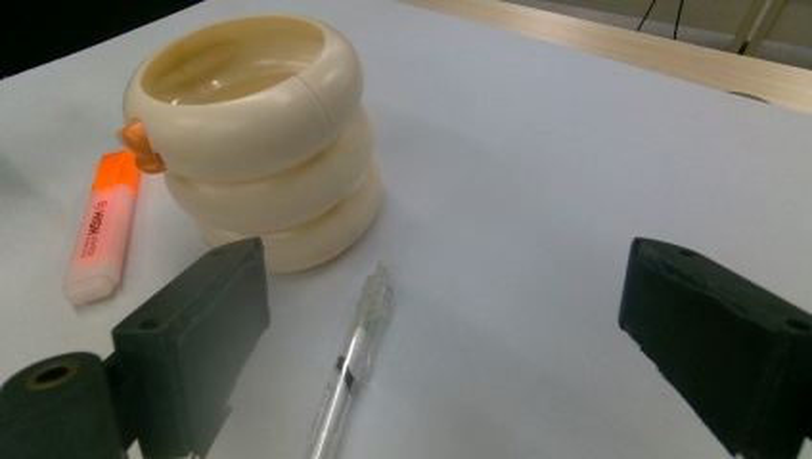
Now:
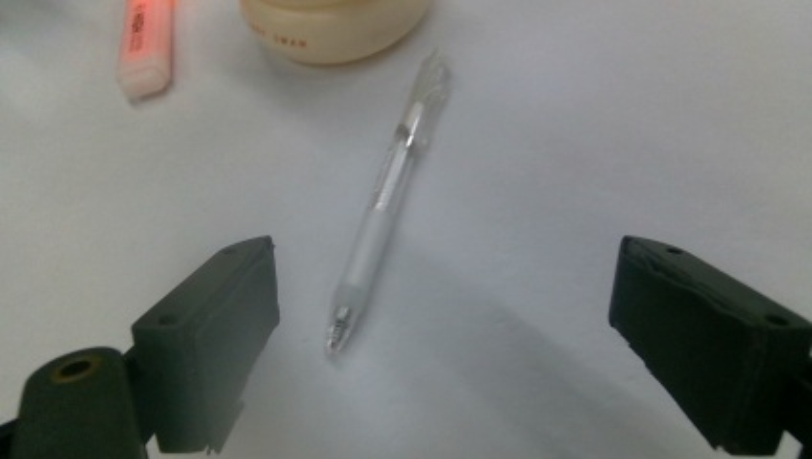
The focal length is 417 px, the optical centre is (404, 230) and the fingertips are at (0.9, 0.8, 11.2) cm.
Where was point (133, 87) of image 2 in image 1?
[78, 295]
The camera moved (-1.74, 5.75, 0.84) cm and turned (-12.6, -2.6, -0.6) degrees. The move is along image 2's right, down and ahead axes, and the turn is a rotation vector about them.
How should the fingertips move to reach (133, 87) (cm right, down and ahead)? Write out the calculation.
Match in image 1: (78, 295)
Lens distortion: small
Without the rotation = (78, 295) rotated by (12.6, 2.6, 0.6) degrees = (110, 199)
Shift in y = 199 - 87 = 112 px
Pixels from centre = 199 - 230 = -31 px
Depth = (focal length * move down - pixels from centre * move ahead) / shift = (417 * 5.75 - (-31) * 0.84) / 112 = (2397.75 - (-26.04)) / 112 = 2423.79 / 112 = 21.6 cm
Right of the camera ~ -14.2 cm
Down from the camera ~ -7.6 cm
Offset = (right, down, depth) - fingertips = (-14.2, -7.6, 21.6) - (0.9, 0.8, 11.2) = (-15.1, -8.4, 10.4) cm
Between the fingers? no
